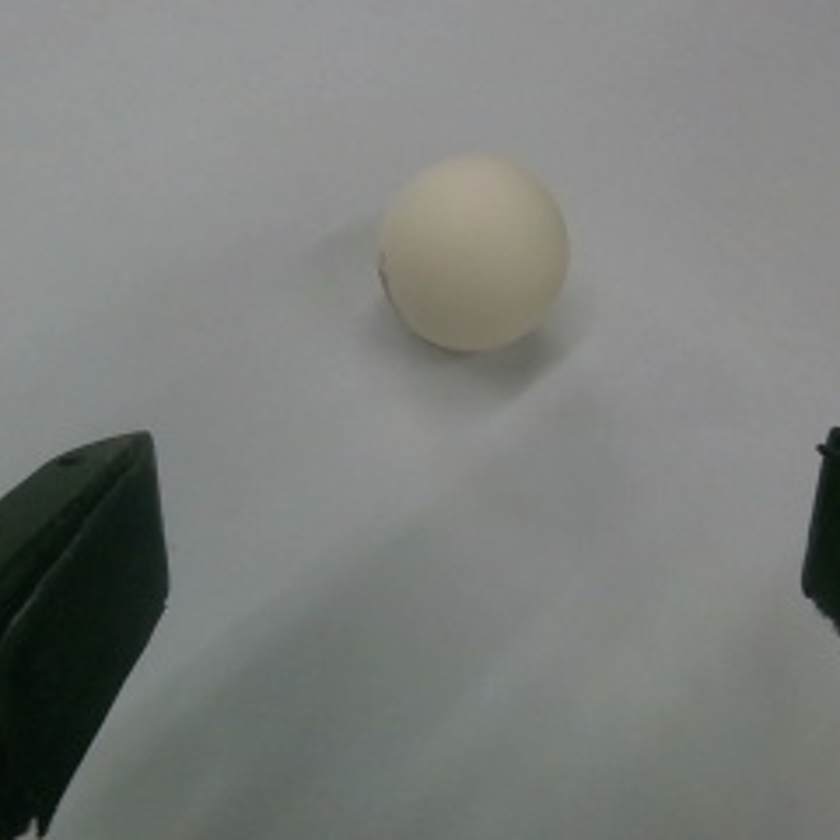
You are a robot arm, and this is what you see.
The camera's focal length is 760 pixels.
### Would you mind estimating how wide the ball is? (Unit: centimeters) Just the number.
3.8

